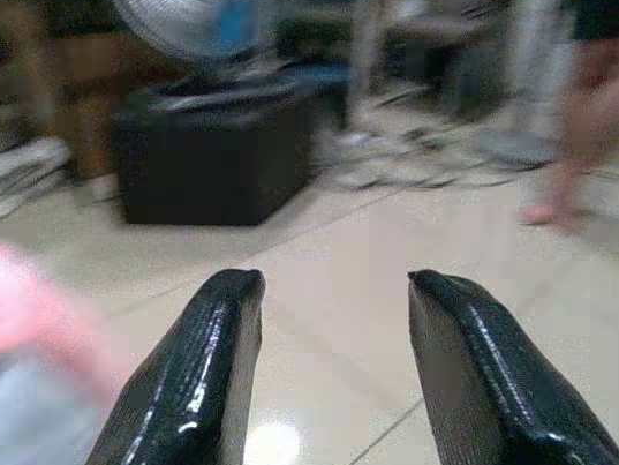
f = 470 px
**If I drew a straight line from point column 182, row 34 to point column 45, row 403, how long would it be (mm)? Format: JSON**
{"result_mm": 891}

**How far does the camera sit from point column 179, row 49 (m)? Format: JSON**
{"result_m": 1.040}

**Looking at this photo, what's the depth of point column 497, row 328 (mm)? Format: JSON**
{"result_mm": 70}

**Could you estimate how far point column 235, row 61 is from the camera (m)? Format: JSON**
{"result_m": 1.134}

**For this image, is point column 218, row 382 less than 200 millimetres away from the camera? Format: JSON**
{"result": true}

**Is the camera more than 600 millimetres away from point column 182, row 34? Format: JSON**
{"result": true}

